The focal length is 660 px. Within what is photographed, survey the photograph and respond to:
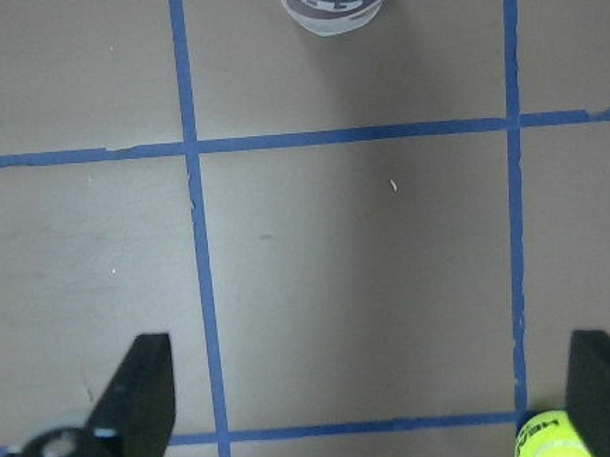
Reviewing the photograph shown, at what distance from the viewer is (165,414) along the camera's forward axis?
0.140 meters

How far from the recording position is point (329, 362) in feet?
1.723

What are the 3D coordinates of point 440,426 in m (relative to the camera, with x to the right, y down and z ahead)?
(0.109, 0.158, 0.535)

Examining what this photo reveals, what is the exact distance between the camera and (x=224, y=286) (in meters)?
0.513

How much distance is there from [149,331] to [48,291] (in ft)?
0.274

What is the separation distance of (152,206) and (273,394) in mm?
177

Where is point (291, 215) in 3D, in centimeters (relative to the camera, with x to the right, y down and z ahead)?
(-1.0, -1.0, 49.9)

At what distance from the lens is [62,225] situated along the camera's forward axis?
0.506 meters

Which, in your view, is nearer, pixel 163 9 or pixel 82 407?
pixel 163 9

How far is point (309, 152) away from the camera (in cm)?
48.7

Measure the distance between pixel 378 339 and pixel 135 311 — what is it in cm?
19.1

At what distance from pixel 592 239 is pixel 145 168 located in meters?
0.343

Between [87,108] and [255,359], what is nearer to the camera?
[87,108]

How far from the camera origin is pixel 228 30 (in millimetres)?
469

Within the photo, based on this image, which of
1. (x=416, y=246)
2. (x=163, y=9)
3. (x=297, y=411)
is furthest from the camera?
(x=297, y=411)

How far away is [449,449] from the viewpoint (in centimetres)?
53.9

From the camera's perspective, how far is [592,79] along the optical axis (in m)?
0.469

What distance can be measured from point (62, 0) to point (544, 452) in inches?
18.68

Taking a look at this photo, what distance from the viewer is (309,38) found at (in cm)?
46.9

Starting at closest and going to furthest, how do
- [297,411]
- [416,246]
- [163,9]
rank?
1. [163,9]
2. [416,246]
3. [297,411]

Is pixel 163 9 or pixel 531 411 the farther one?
pixel 531 411

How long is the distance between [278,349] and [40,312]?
18.8 centimetres

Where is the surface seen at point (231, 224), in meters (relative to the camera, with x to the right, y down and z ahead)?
(-0.056, -0.003, 0.502)
